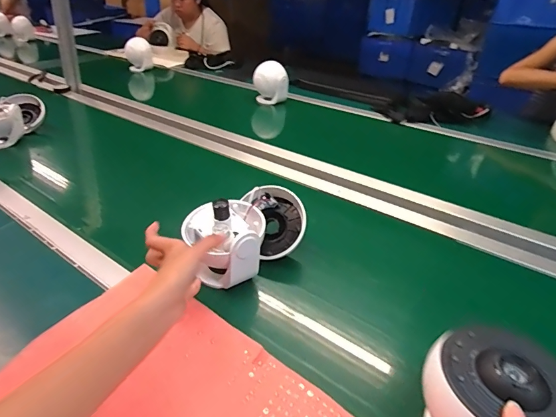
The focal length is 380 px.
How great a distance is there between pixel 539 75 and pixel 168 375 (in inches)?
50.75

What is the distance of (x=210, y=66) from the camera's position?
157.7cm

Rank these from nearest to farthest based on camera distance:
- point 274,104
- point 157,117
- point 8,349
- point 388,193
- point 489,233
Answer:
point 8,349
point 489,233
point 388,193
point 157,117
point 274,104

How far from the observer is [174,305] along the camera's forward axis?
1.209 ft

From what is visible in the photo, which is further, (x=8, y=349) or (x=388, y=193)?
(x=388, y=193)

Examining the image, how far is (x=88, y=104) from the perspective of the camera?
3.818 ft

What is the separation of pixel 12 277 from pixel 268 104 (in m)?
0.907

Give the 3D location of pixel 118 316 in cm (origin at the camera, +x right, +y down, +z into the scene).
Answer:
(-14.8, 9.7, 34.3)

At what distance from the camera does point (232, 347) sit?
449 mm

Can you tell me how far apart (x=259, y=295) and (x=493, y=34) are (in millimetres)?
2162

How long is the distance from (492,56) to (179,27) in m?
1.690

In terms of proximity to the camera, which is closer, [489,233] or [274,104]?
[489,233]

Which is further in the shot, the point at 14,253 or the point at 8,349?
the point at 14,253

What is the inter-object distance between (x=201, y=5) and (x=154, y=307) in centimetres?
195.6

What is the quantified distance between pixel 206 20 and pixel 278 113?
103.0 centimetres

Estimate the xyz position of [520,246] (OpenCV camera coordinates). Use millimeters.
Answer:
(400, 58, 693)

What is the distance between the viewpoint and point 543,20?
190.1cm

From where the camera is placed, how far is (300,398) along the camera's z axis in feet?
1.358

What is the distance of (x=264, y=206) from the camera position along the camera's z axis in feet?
2.033

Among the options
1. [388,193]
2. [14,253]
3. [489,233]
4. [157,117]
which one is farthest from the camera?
[157,117]

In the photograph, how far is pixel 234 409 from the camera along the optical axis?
401 mm

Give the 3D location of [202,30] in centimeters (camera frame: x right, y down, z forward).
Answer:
(-42.1, -97.5, 194.9)

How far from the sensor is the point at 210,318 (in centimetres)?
47.6
